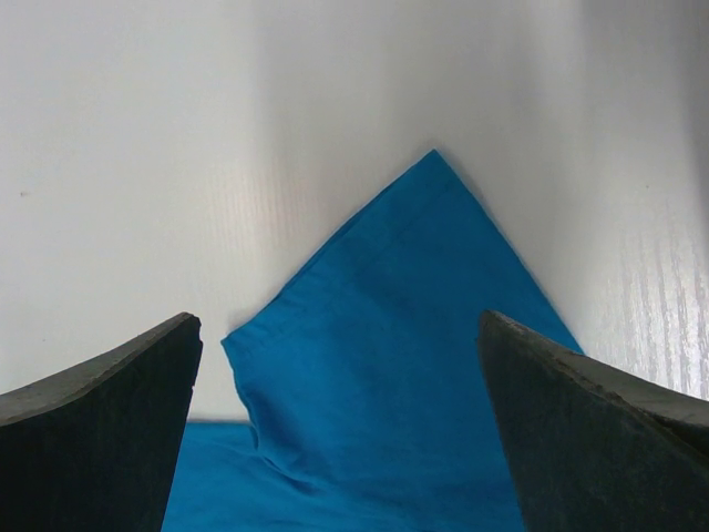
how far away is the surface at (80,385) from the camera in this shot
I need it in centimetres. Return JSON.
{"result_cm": 8.6}
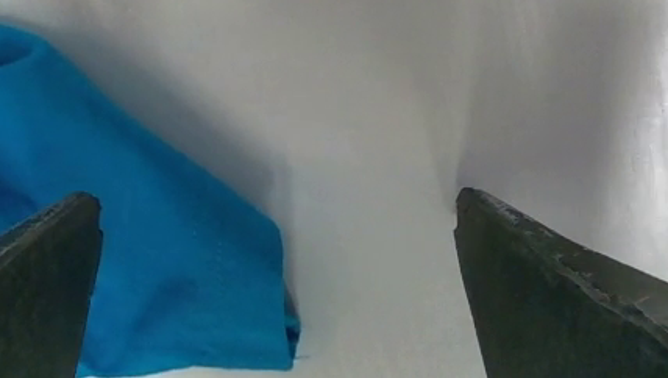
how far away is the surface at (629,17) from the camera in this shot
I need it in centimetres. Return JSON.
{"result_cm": 13.0}
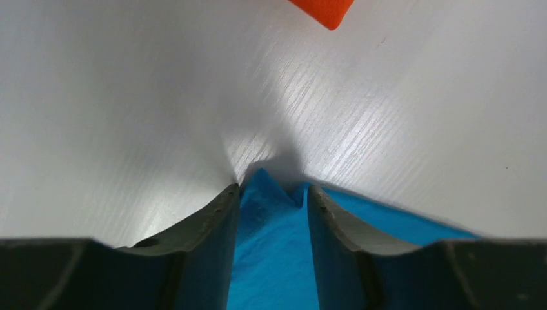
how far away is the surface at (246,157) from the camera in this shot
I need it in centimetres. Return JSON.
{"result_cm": 14.1}
